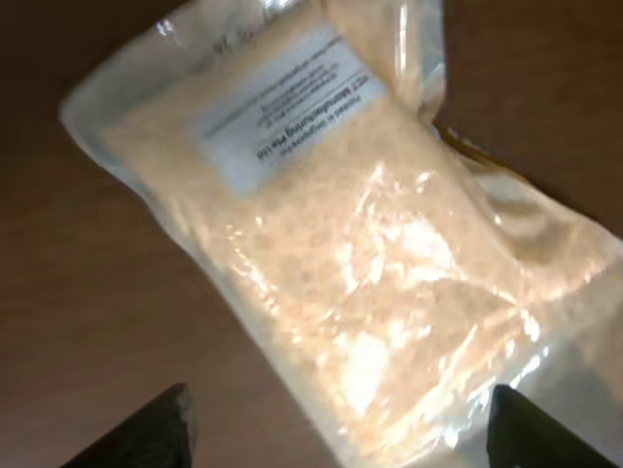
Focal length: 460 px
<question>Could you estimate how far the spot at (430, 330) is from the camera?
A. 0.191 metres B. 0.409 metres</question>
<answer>A.</answer>
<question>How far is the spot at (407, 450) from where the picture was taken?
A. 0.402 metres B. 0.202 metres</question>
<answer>B.</answer>
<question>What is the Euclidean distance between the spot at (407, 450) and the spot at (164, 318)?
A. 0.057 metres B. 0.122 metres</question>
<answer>B.</answer>
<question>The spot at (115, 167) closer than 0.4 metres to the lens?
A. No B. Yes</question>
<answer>B.</answer>
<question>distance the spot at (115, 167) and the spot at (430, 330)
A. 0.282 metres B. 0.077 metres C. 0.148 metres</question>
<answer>C.</answer>
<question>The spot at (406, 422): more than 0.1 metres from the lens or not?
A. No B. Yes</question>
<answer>B.</answer>
